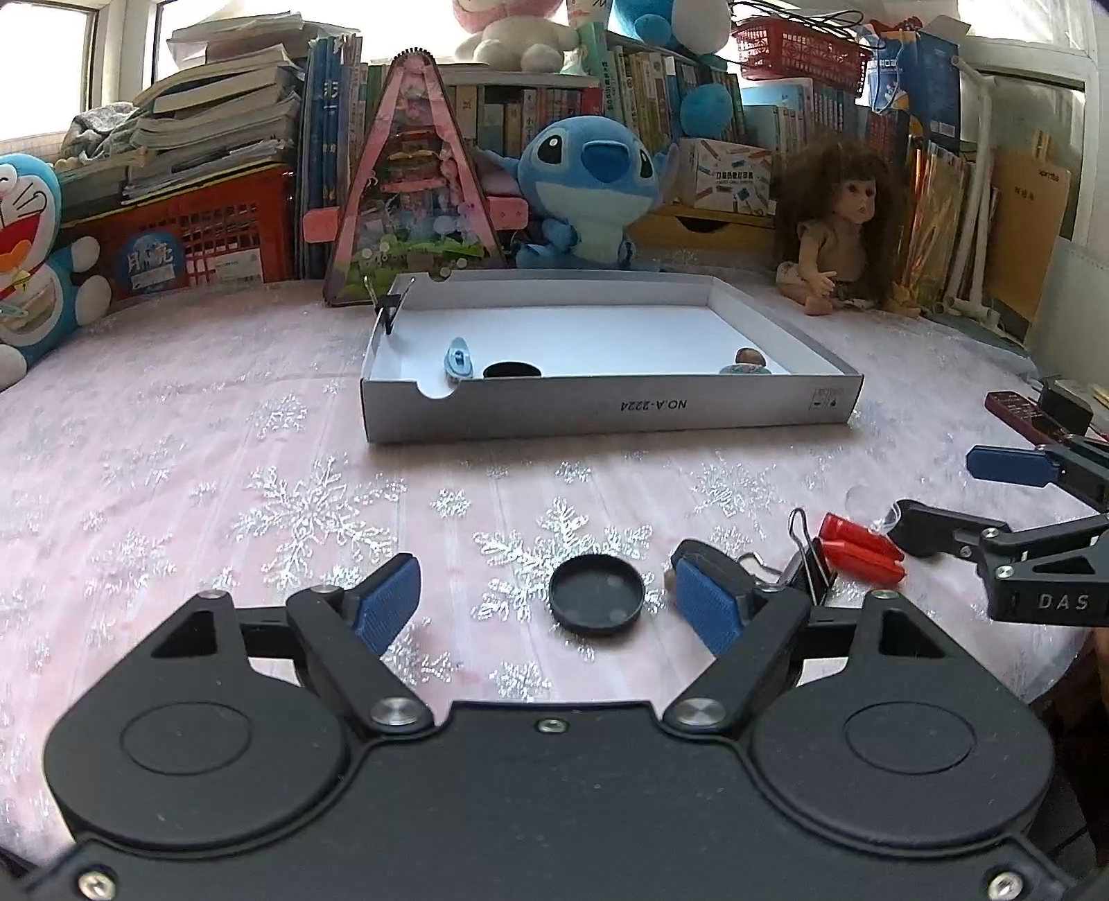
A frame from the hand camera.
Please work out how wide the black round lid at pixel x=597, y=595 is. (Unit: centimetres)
approximately 3.4 centimetres

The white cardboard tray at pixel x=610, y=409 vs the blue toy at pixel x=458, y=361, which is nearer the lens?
the white cardboard tray

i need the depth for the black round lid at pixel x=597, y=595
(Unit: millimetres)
approximately 178 millimetres

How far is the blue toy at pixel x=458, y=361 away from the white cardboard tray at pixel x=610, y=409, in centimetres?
approximately 10.8 centimetres

